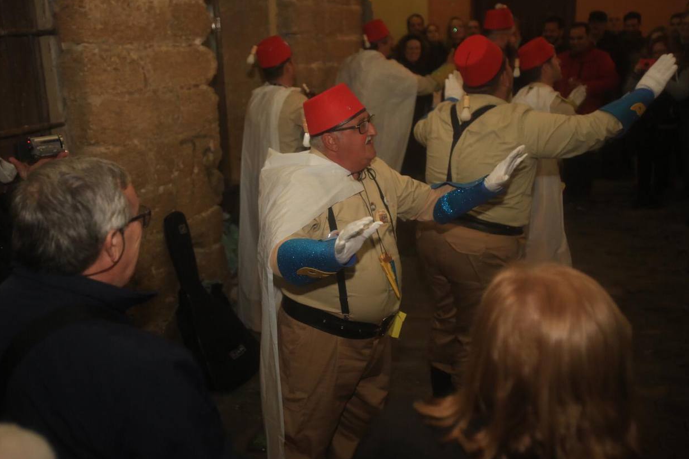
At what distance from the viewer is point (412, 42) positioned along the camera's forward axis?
7.24 metres

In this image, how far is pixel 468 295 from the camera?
329cm

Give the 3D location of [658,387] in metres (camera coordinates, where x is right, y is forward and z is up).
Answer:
(1.82, 3.67, -0.92)

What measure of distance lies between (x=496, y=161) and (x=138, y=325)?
2.21m

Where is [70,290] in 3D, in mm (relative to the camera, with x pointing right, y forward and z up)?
(-652, 1490, -145)

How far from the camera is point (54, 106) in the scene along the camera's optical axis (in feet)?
10.9

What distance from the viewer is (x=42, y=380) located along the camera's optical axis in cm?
139

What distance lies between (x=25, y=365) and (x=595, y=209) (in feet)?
22.9

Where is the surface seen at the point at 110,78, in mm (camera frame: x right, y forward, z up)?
(-1251, 3350, 808)

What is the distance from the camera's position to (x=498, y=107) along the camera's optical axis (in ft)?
10.3

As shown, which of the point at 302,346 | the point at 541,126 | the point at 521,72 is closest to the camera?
the point at 302,346

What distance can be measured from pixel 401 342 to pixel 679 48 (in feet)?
16.3

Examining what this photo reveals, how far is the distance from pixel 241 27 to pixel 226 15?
17cm

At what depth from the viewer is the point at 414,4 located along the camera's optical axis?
10.0 metres

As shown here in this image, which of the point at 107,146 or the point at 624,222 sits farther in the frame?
the point at 624,222

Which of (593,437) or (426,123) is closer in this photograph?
(593,437)

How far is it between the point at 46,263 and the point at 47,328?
0.17 meters

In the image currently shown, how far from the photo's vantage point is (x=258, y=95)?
14.9 ft

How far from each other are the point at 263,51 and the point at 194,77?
0.73 meters

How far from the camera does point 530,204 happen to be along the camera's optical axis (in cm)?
333

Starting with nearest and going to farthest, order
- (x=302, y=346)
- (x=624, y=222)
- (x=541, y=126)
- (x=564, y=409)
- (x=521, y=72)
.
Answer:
(x=564, y=409) → (x=302, y=346) → (x=541, y=126) → (x=521, y=72) → (x=624, y=222)

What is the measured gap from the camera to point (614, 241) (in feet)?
20.4

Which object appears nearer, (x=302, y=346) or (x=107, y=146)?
(x=302, y=346)
